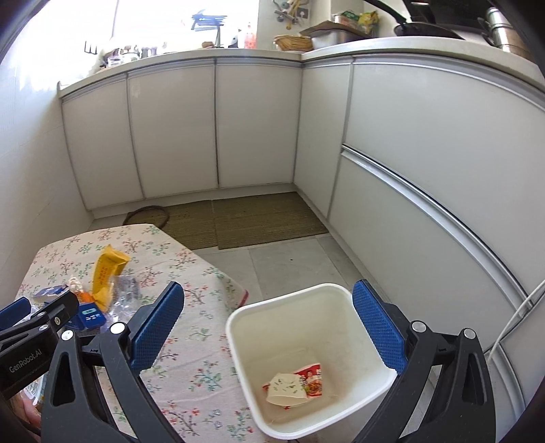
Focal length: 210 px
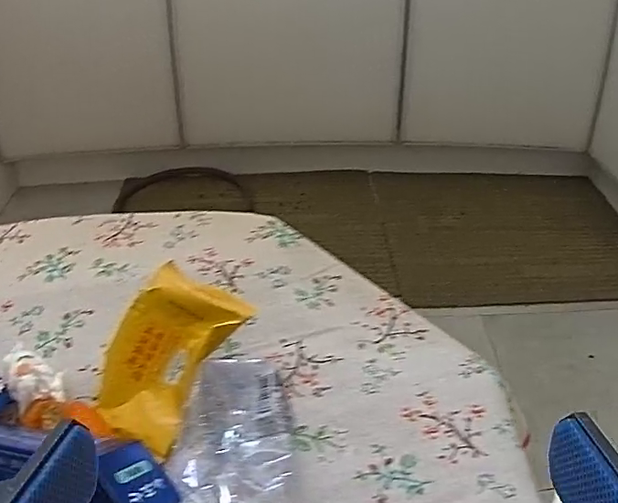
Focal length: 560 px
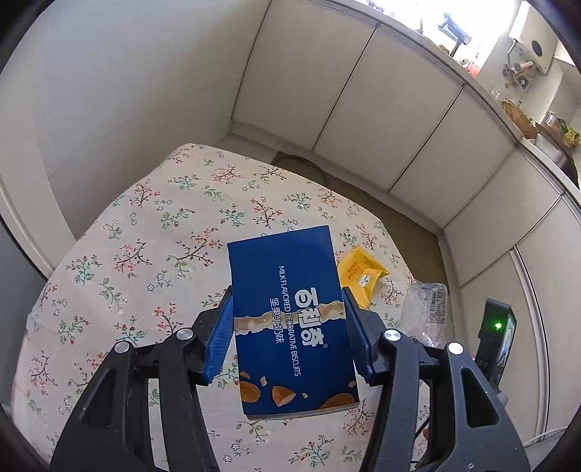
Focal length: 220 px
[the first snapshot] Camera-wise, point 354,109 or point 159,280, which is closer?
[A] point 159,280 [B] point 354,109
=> [A] point 159,280
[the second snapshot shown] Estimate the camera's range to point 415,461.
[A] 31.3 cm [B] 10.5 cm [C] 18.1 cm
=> [A] 31.3 cm
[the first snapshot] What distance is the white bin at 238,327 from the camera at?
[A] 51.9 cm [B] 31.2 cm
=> [B] 31.2 cm
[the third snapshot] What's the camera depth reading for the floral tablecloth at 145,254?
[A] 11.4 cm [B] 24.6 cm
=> [B] 24.6 cm
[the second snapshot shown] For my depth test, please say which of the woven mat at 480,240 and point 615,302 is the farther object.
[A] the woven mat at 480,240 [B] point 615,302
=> [A] the woven mat at 480,240
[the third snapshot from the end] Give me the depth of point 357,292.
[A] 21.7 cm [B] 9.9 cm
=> [B] 9.9 cm
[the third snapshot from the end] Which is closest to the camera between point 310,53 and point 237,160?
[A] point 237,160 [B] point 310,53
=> [B] point 310,53
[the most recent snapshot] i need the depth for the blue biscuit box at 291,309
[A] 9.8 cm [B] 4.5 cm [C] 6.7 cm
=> [A] 9.8 cm
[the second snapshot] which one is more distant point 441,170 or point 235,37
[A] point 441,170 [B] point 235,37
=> [A] point 441,170
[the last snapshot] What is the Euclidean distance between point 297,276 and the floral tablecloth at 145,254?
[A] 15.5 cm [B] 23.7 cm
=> [B] 23.7 cm
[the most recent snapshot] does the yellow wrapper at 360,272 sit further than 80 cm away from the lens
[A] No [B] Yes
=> [A] No
